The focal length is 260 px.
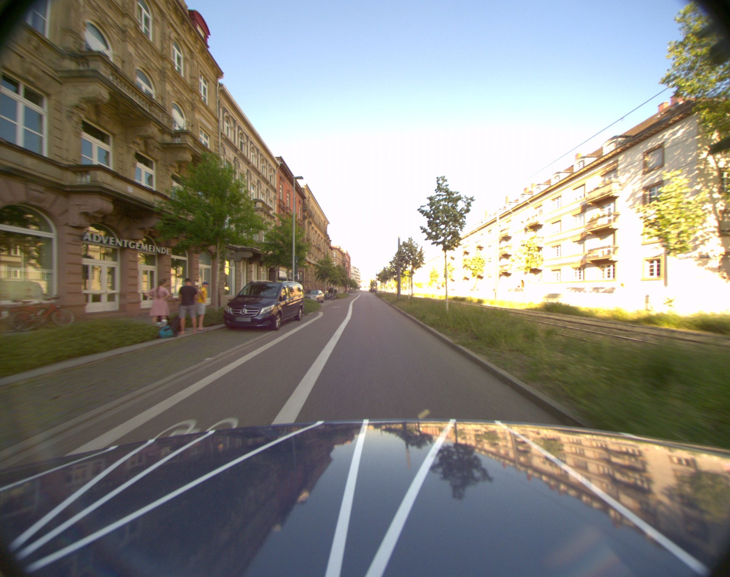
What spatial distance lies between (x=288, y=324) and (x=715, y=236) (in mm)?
31333

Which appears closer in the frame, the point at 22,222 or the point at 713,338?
the point at 713,338

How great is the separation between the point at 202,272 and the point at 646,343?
72.7ft

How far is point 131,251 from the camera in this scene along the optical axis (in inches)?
469

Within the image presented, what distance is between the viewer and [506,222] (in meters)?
44.3

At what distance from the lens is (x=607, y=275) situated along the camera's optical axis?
87.8 ft

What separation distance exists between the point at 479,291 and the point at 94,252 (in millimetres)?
33719

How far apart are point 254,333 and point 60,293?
719cm

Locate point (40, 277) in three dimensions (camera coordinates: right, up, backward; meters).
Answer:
(-11.49, 0.49, -9.03)

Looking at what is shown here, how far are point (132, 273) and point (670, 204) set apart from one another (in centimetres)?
2411

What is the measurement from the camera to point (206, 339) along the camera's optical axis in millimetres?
8406

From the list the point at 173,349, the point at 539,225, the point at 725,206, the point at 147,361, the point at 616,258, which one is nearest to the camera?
the point at 147,361

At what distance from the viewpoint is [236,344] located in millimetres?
7777

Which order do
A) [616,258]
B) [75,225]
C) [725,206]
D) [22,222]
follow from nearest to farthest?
1. [75,225]
2. [22,222]
3. [725,206]
4. [616,258]

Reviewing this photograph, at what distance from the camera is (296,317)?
12530 mm

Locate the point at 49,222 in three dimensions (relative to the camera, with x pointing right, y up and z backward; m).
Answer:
(-11.24, 2.43, -9.10)

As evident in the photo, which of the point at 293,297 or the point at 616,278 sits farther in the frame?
the point at 616,278

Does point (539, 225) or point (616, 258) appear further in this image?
point (539, 225)

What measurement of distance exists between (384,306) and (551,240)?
27828 mm

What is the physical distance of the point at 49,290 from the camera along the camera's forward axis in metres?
9.29

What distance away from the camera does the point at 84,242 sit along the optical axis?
9.83 m

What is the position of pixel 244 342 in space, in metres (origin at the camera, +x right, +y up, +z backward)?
(-3.84, -1.61, -8.06)

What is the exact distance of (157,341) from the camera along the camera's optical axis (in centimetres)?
717
